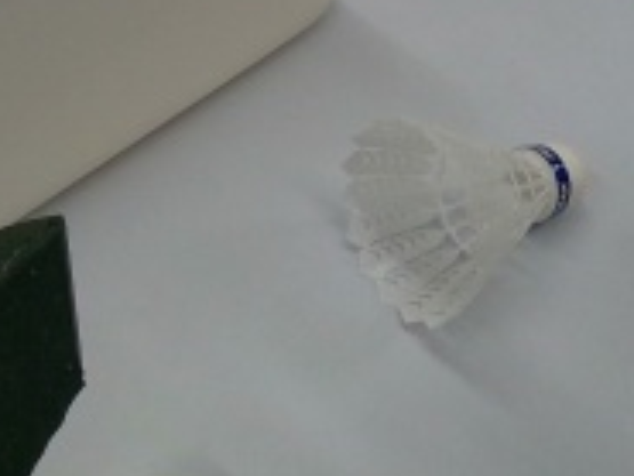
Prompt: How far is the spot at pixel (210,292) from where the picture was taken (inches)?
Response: 9.7 inches

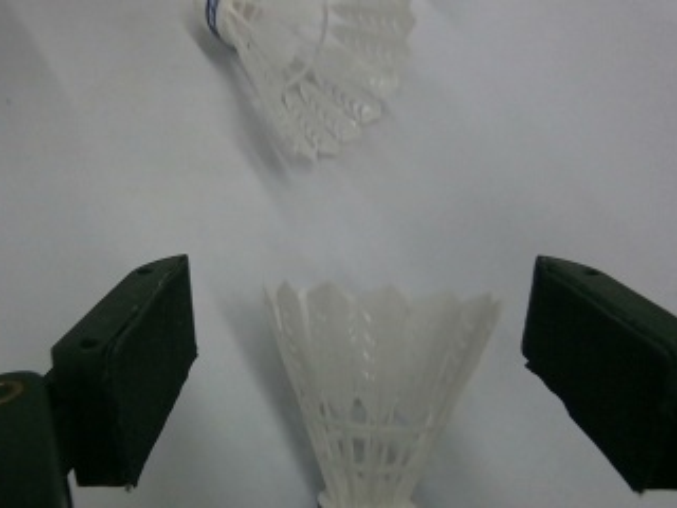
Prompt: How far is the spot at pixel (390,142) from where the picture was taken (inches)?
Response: 7.0 inches

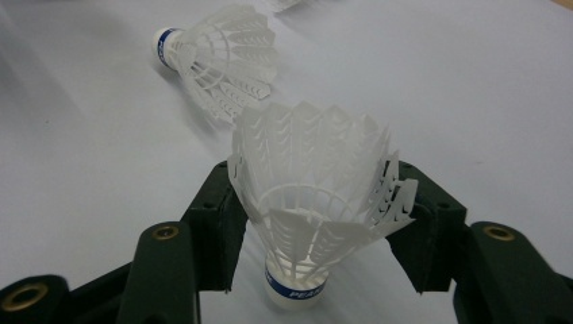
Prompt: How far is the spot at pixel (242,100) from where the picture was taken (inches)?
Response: 7.5 inches

